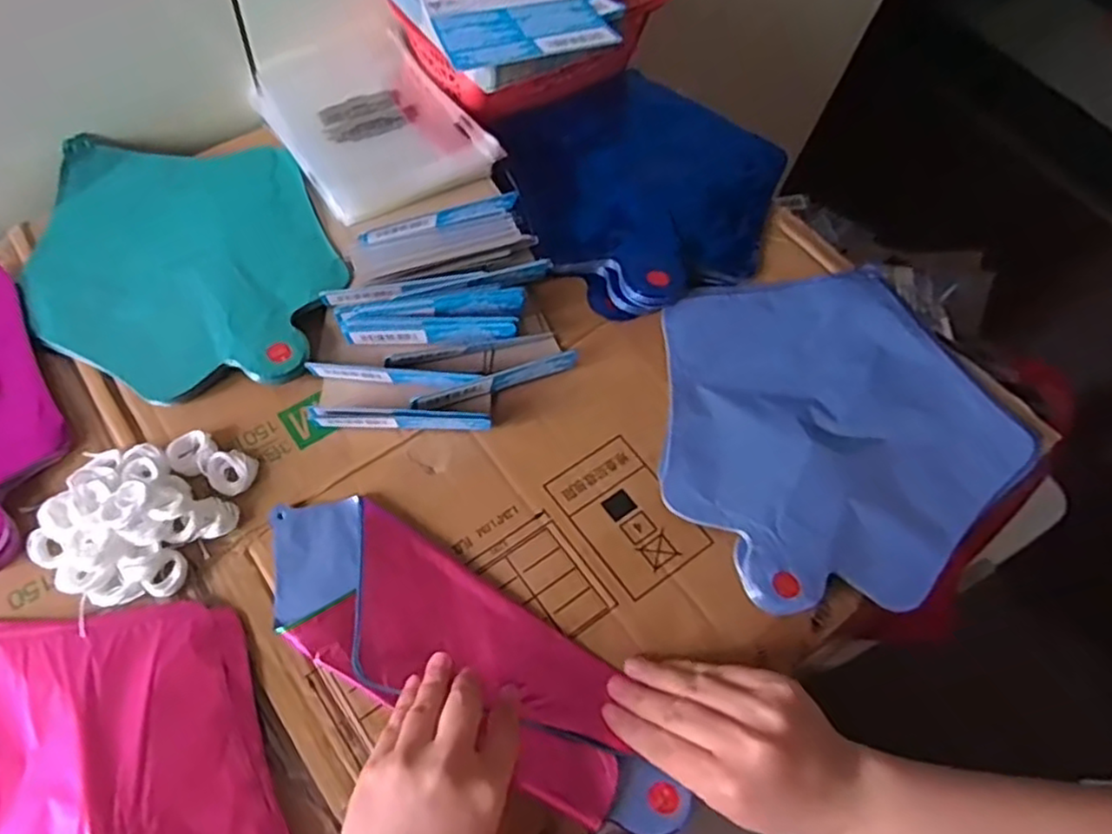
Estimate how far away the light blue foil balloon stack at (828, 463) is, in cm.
45.5
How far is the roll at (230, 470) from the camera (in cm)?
43.2
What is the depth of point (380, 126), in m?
0.545
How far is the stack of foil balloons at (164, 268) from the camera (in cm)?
50.0
